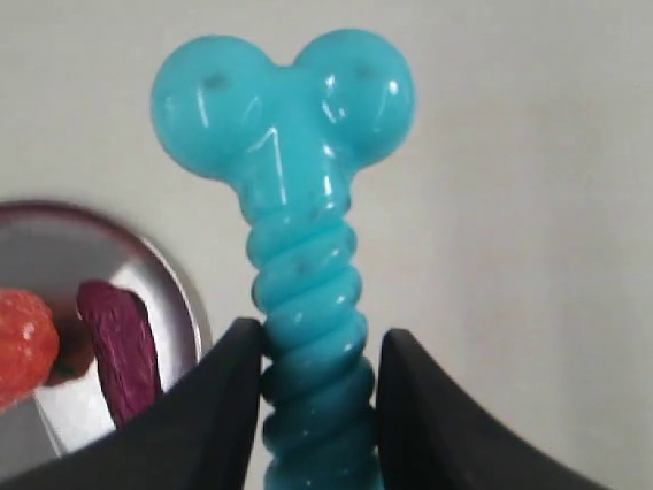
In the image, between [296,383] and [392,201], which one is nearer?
[296,383]

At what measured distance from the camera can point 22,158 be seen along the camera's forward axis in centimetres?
43.4

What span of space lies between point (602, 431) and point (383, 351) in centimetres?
35.7

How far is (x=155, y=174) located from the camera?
0.432 m

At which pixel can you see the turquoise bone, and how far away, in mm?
[301,258], 115 mm

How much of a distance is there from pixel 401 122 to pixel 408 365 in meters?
0.053

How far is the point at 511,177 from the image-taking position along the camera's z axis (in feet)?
1.418

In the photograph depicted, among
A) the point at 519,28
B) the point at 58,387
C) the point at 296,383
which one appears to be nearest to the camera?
the point at 296,383

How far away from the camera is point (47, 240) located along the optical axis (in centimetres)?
41.1

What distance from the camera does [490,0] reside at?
0.460 m

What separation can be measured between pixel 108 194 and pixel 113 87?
0.089 metres

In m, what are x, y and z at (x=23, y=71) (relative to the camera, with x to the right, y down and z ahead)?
(-0.244, -0.139, 0.448)

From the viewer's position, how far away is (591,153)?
435mm

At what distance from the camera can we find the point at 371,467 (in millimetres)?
115

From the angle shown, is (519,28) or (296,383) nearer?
(296,383)

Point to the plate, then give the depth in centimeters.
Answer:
[171, 272], 40.8 centimeters

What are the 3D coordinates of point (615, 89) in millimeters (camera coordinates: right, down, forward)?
(223, -120, 444)

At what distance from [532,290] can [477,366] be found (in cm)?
6.8

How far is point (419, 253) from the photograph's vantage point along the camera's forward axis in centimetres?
42.2
